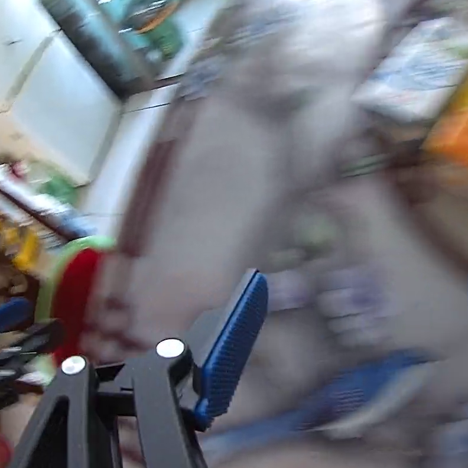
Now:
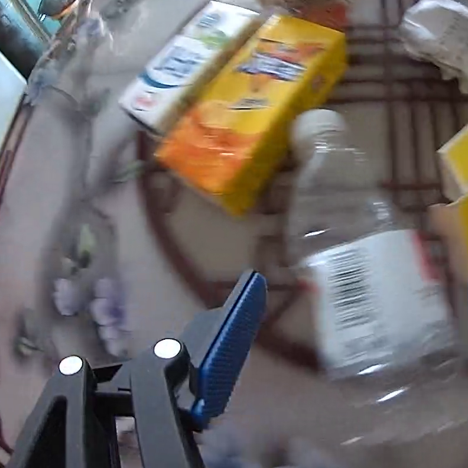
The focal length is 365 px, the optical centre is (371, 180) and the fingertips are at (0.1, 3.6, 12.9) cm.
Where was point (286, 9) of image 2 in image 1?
out of view
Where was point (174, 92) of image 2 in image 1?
[436, 92]
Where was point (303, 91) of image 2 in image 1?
out of view
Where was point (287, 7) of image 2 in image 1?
out of view
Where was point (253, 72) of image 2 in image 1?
out of view
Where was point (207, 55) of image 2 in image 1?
[457, 65]
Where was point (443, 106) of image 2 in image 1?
out of view
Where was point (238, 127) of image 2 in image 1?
out of view
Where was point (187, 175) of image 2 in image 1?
out of view
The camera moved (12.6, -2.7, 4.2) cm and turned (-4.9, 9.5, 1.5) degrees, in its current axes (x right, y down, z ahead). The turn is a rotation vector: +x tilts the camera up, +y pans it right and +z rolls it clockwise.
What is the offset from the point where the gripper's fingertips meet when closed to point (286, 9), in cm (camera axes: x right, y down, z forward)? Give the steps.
In image 1: out of view, so can't triangulate
Depth: about 23.8 cm
Right of the camera: about -6.1 cm
Down from the camera: about -12.3 cm
Offset = (right, down, depth) - fingertips = (-6.1, -12.3, 23.8) - (0.1, 3.6, 12.9) = (-6.2, -15.9, 10.9) cm
If I closed now, would that point be between the fingertips? no
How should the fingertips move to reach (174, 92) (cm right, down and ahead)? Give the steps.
In image 1: (436, 92)
Lens distortion: too large to triangulate
Depth: about 20.3 cm
Right of the camera: about -12.6 cm
Down from the camera: about -5.6 cm
Offset = (right, down, depth) - fingertips = (-12.6, -5.6, 20.3) - (0.1, 3.6, 12.9) = (-12.7, -9.2, 7.4) cm
If I closed now, would that point be between the fingertips? no
